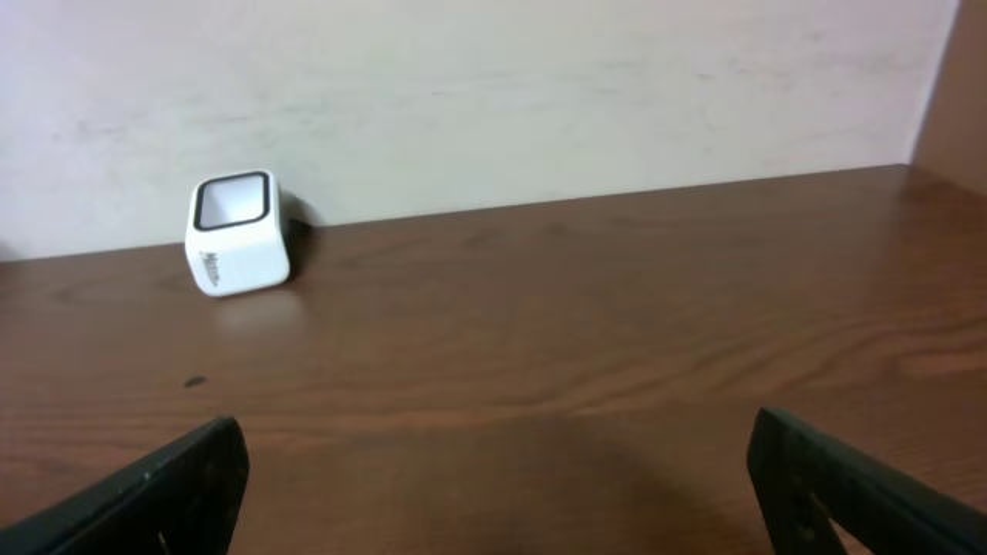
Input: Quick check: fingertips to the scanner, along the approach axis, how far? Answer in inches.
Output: 14.4
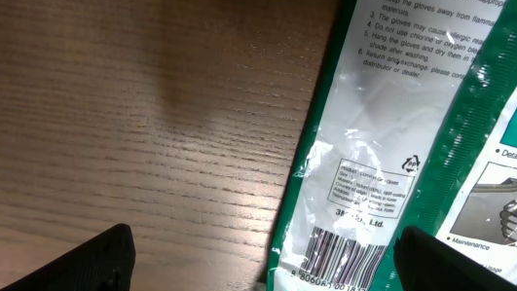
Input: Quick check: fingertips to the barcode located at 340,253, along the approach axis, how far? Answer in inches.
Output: 1.5
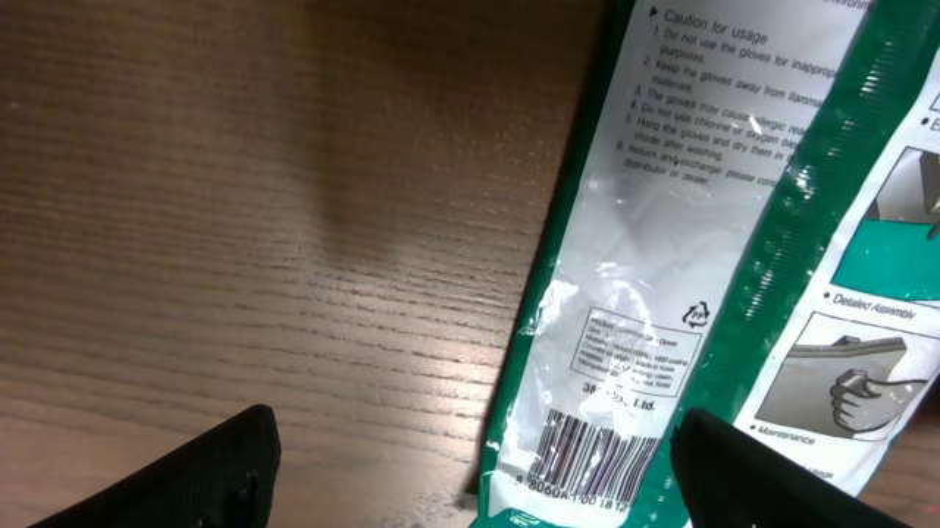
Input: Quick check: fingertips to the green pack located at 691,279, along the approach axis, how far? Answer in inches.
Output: 1.8
